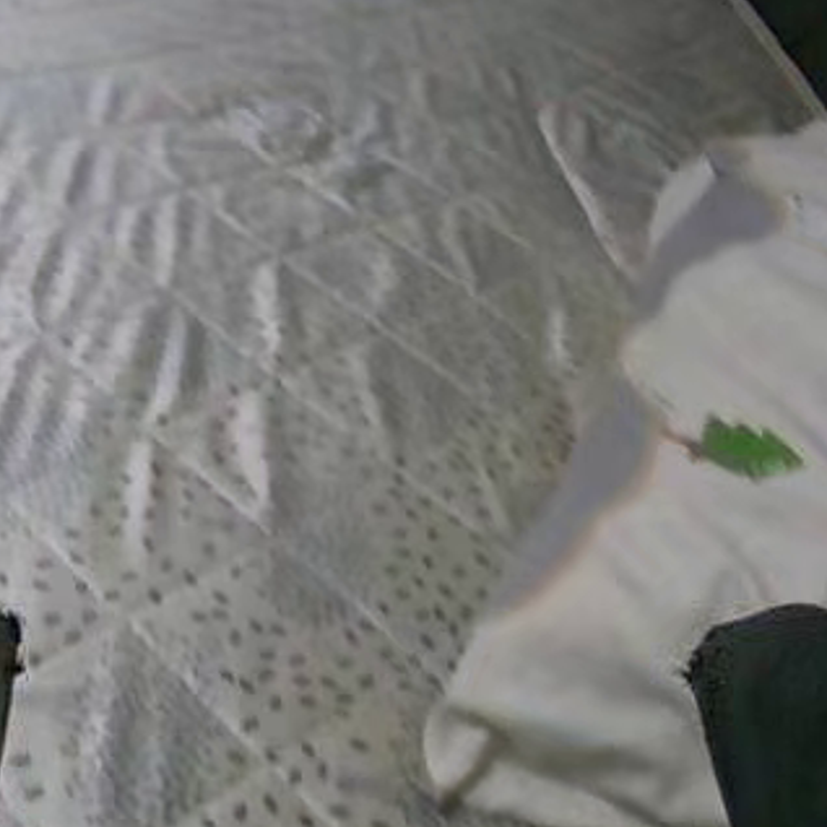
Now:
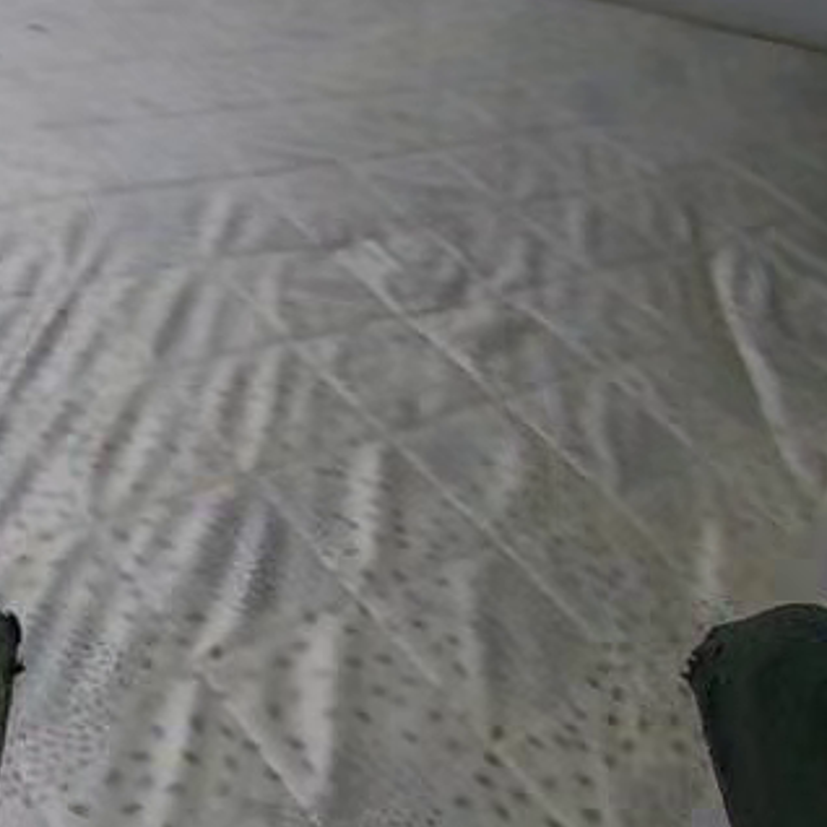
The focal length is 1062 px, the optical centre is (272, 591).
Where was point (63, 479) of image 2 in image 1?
[9, 302]
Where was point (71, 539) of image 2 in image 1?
[25, 345]
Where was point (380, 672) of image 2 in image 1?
[299, 426]
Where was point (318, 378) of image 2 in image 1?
[213, 216]
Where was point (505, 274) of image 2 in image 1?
[362, 130]
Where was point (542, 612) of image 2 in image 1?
[425, 377]
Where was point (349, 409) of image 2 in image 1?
[243, 238]
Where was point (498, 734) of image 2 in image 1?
[401, 462]
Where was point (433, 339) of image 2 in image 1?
[306, 182]
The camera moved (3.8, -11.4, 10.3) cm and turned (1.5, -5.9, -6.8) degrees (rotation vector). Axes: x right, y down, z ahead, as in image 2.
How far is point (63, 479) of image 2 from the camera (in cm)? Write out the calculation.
Same point in image 1: (9, 302)
Lens distortion: small
With the camera's turn undone = (9, 302) rotated by (-1.5, 5.9, 6.8) degrees = (157, 315)
Shift in y = 315 - 479 = -164 px
Pixels from centre = 315 - 591 = -276 px
Depth = (focal length * move down - pixels from centre * move ahead) / shift = (1062 * (-11.4) - (-276) * 10.3) / (-164) = (-12106.8 - (-2842.8)) / (-164) = -9264 / (-164) = 56.5 cm
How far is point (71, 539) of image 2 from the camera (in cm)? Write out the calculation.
Same point in image 1: (25, 345)
Lens distortion: small
With the camera's turn undone = (25, 345) rotated by (-1.5, 5.9, 6.8) degrees = (167, 358)
Shift in y = 358 - 539 = -181 px
Pixels from centre = 358 - 591 = -233 px
Depth = (focal length * move down - pixels from centre * move ahead) / shift = (1062 * (-11.4) - (-233) * 10.3) / (-181) = (-12106.8 - (-2399.9)) / (-181) = -9706.9 / (-181) = 53.6 cm
